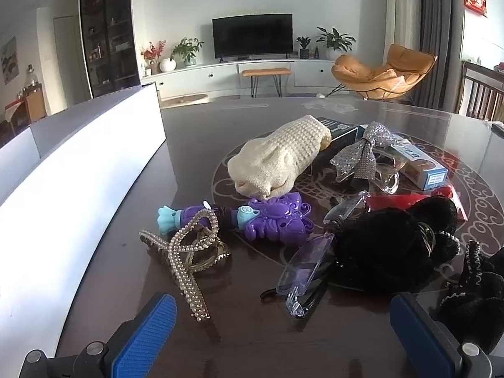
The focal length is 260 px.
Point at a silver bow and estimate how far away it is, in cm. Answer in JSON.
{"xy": [364, 153], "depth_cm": 22.2}
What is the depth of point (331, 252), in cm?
16.0
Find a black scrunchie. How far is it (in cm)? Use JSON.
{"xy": [483, 286], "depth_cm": 11.5}
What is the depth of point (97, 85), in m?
2.253
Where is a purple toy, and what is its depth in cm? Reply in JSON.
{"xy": [275, 219], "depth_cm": 19.0}
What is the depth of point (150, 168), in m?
0.304
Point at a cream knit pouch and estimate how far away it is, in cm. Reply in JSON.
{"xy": [279, 157], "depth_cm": 21.5}
